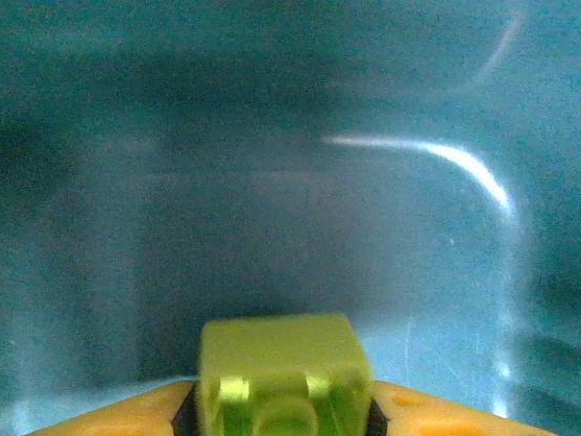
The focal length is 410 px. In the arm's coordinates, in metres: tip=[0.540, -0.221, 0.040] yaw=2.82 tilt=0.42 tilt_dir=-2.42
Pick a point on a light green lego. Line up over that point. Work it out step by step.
Light green lego: pixel (283, 402)
Going straight down, the gripper lands at: (280, 399)
Offset right in the image: about -0.002 m
Offset up in the image: about 0.007 m
Image right, in the arm's axes = (cos(yaw), sin(yaw)) = (cos(2.82), sin(2.82)) = (-0.949, 0.316)
Image up, in the arm's axes = (-sin(yaw), cos(yaw)) = (-0.316, -0.949)
Move = offset right * image right + offset up * image up = -0.002 * (-0.949, 0.316) + 0.007 * (-0.316, -0.949) = (0.000, -0.007) m
Target = tip + move = (0.540, -0.221) + (0.000, -0.007) = (0.540, -0.228) m
Length of the move = sqrt(0.000^2 + (-0.007)^2) = 0.007 m
Already lined up (within 0.02 m)? 0.007 < 0.02, so yes
